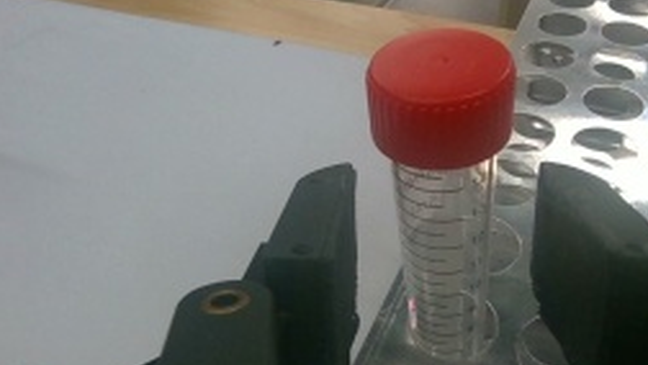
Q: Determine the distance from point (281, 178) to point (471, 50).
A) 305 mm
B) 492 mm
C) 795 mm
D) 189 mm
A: D) 189 mm
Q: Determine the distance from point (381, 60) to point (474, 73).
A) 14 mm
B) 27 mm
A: A) 14 mm
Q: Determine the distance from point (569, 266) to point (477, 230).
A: 16 mm
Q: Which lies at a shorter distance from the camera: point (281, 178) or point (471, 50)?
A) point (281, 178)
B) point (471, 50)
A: B) point (471, 50)
